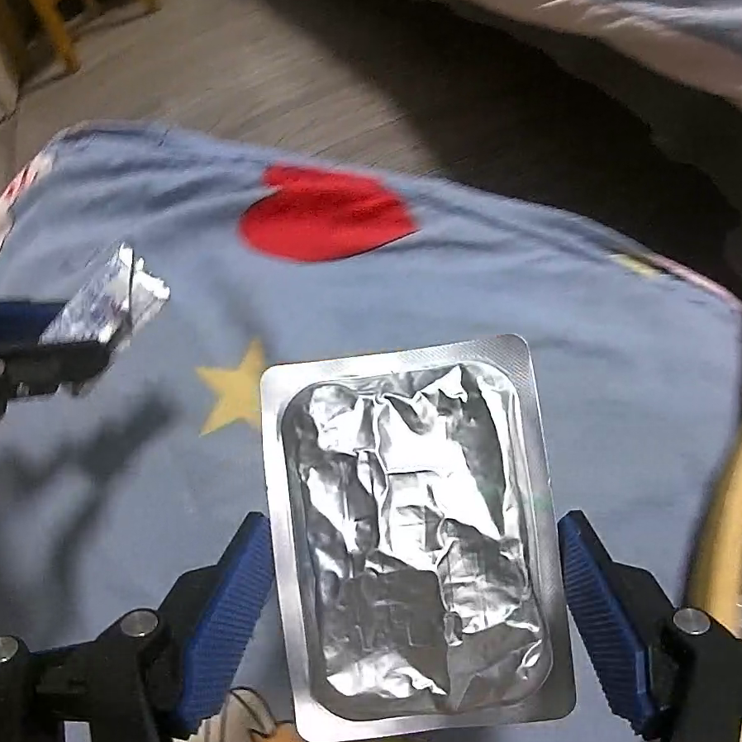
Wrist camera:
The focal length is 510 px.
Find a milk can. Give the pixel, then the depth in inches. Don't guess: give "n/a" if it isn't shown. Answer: n/a
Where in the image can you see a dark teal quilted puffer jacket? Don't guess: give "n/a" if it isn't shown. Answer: n/a
